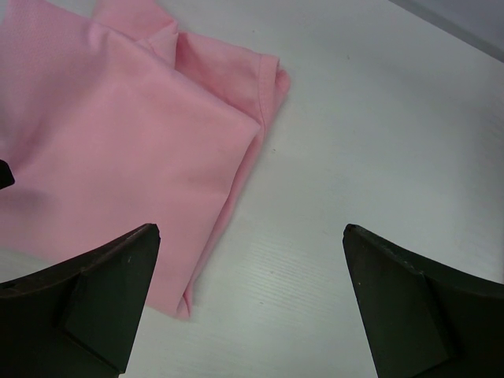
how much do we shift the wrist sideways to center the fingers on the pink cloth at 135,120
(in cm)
7.7 cm left
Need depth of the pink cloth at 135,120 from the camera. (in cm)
Around 20.9 cm
